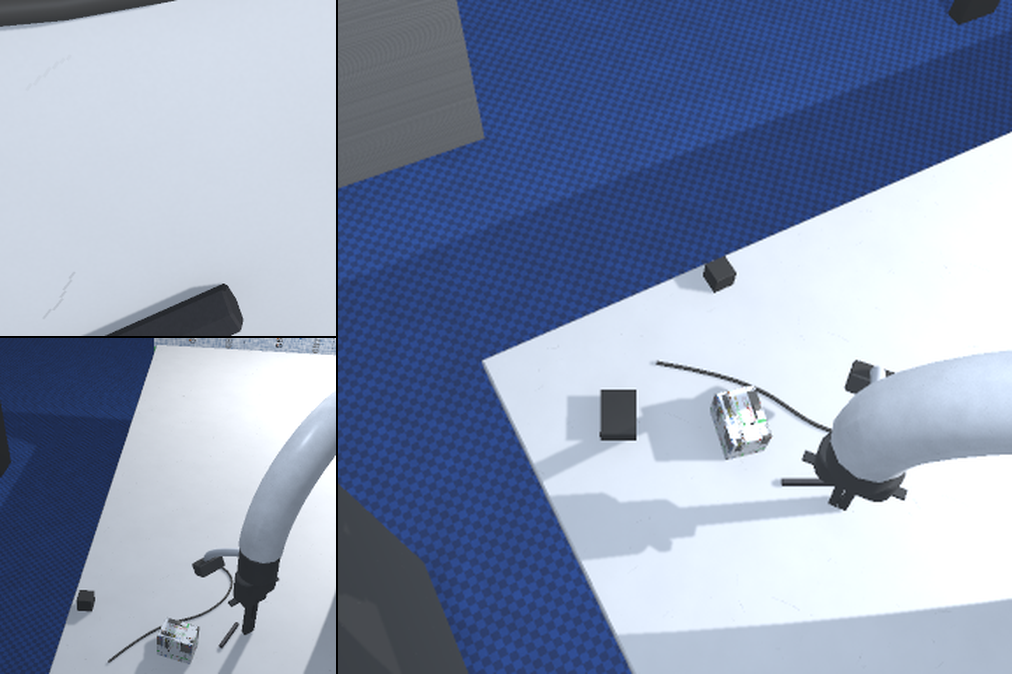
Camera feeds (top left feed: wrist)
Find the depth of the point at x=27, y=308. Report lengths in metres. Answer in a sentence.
The estimated depth of the point at x=27, y=308 from the camera is 0.105 metres.

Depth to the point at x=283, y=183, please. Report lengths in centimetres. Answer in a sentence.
The estimated depth of the point at x=283, y=183 from the camera is 9.4 centimetres.

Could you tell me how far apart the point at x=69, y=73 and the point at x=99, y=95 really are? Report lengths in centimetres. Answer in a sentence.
A straight line from the point at x=69, y=73 to the point at x=99, y=95 would be 0.5 centimetres long.

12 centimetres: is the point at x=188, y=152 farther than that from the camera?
nope

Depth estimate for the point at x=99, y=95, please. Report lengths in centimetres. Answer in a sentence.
From where the picture was taken, the point at x=99, y=95 is about 8.5 centimetres away.

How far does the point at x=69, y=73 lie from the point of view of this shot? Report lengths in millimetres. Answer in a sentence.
From where the picture was taken, the point at x=69, y=73 is about 83 millimetres away.

